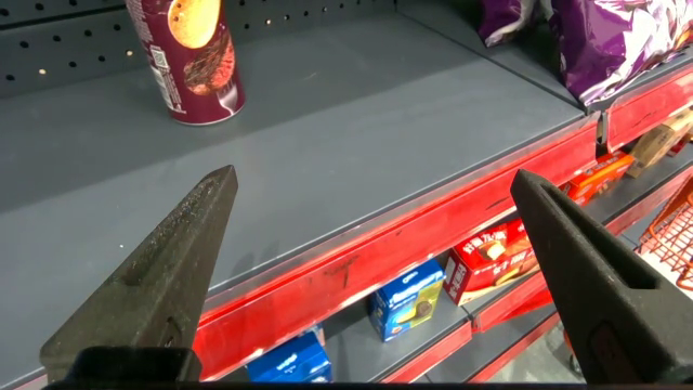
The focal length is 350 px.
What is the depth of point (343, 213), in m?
0.227
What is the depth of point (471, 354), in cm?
87.3
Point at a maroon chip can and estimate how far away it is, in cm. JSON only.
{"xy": [181, 27], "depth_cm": 22.6}
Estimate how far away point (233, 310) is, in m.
0.186
